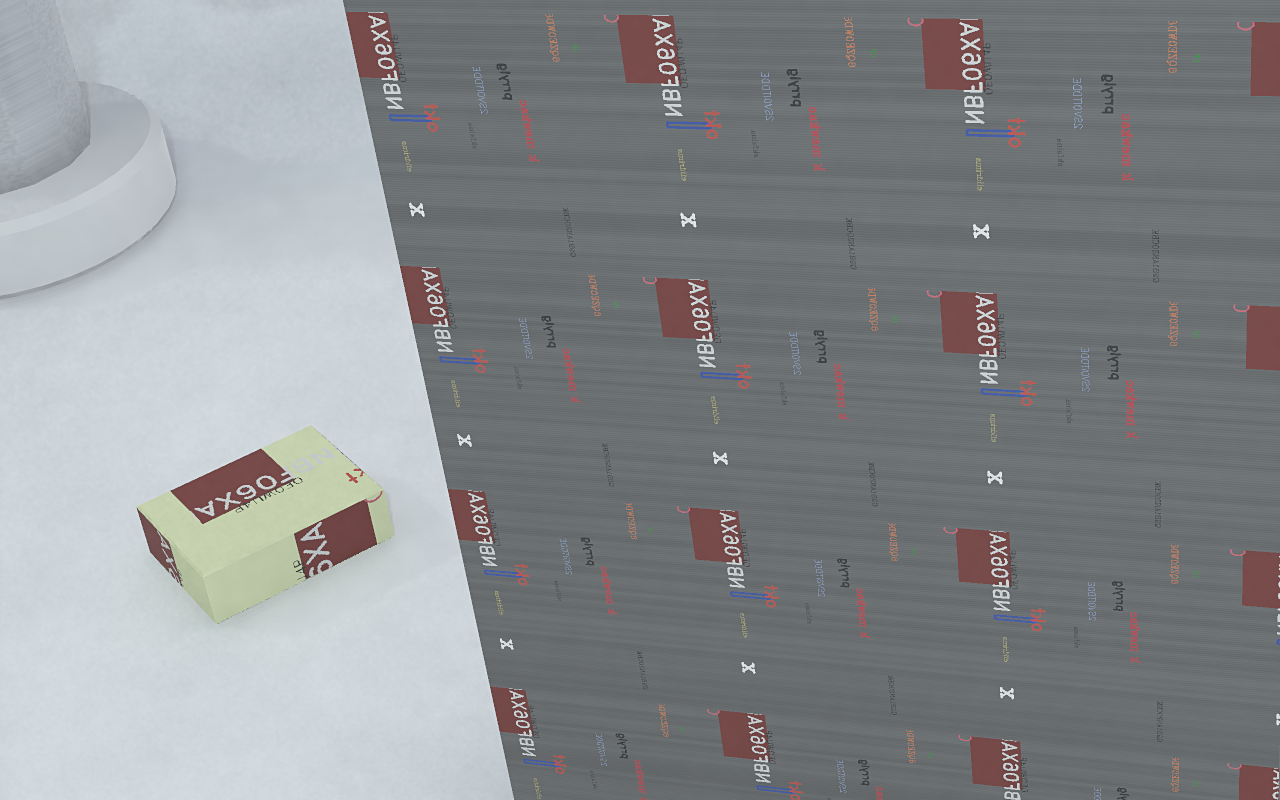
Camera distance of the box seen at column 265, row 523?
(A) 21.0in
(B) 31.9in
(B)
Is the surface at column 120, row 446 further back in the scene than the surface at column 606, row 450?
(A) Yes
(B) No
(A)
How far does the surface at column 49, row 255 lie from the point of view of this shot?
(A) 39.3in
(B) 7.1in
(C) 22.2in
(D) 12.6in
(A)
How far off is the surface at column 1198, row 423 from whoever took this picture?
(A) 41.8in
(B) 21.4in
(B)
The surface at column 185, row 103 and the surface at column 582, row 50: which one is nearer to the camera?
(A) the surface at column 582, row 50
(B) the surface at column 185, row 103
(A)
